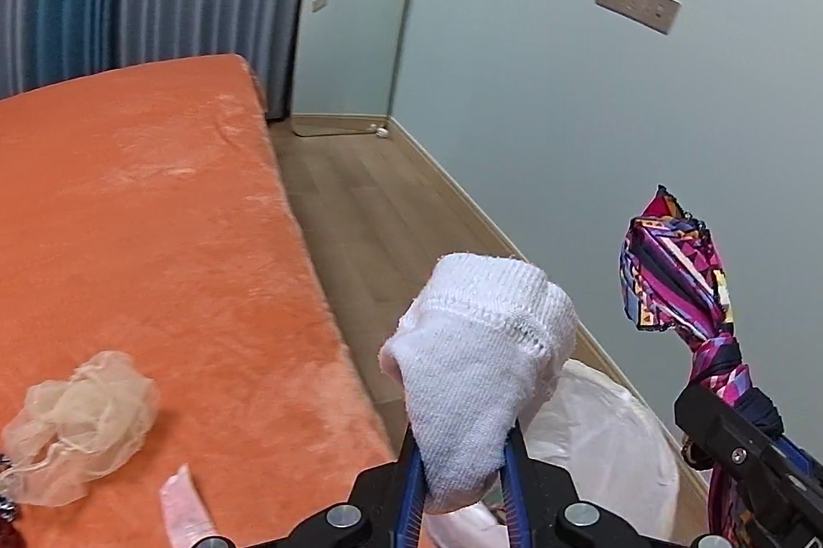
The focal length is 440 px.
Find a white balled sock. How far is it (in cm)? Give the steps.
Pixel: (481, 347)
Endpoints: (418, 444), (535, 267)
Size in the image = √((535 − 418)² + (444 − 267)²) = 212 px
Actual size ≈ 5.4 cm
Depth = focal length × actual size ÷ size in the image = 440 × 5.4 ÷ 212 = 11.2 cm
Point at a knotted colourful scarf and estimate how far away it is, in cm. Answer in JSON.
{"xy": [673, 276], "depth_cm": 16.9}
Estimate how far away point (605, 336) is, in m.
1.171
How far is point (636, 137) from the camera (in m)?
0.950
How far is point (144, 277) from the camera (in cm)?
42.3
